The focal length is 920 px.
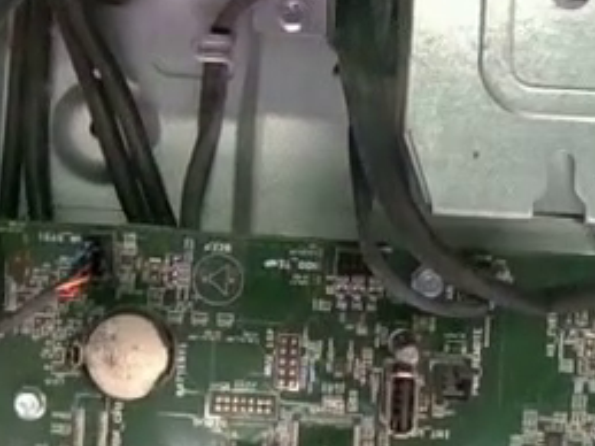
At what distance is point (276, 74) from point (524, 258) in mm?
77

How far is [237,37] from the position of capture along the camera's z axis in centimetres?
23.4

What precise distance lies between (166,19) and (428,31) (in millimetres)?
114

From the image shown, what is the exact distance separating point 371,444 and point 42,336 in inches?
3.31

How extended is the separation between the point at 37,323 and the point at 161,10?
86 mm

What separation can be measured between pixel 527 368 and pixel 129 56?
128 millimetres

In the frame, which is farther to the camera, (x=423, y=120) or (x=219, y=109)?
(x=219, y=109)

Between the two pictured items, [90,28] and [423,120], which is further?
[90,28]

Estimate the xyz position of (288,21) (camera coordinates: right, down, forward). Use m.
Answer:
(-0.002, -0.052, 0.231)

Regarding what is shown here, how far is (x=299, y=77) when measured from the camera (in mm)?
234

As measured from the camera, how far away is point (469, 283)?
17.9cm

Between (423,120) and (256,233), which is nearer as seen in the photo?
(423,120)

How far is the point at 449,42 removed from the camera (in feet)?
0.455

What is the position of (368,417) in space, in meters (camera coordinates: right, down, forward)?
(0.017, 0.047, 0.224)

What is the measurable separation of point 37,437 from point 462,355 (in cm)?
10.5

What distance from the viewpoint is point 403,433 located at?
0.222 metres

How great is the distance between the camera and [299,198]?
235mm

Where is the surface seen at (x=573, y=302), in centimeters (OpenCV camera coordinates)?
(6.4, 1.8, 21.2)

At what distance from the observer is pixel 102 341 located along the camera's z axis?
0.217m

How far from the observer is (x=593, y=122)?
13.9 centimetres

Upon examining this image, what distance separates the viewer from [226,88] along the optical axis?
9.27 inches
